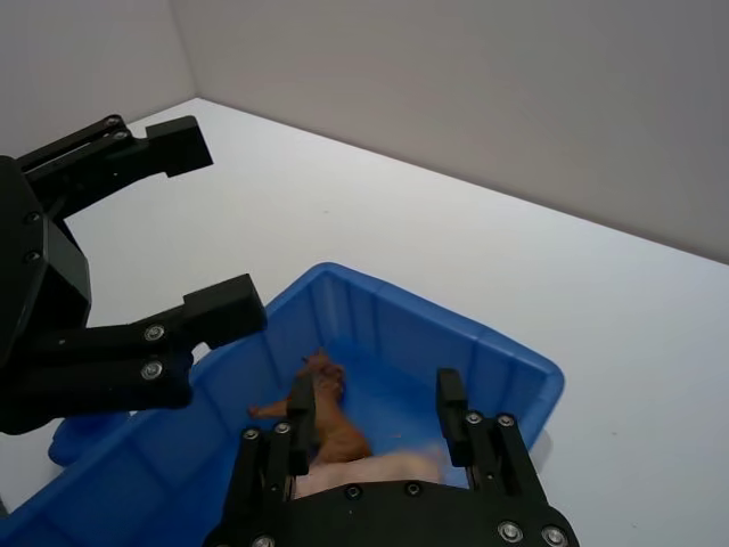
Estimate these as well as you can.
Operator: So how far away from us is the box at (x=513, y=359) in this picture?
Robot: 25.2 cm
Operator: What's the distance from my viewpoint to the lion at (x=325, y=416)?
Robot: 28.2 cm
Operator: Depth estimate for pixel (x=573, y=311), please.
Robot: 36.4 cm
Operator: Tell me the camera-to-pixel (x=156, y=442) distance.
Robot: 24.8 cm
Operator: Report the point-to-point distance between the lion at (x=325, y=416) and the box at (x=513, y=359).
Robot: 12.0 cm
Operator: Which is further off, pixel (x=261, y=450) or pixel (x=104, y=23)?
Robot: pixel (x=104, y=23)
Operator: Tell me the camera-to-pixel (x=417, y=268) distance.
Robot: 42.0 cm
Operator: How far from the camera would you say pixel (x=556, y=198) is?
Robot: 46.2 cm
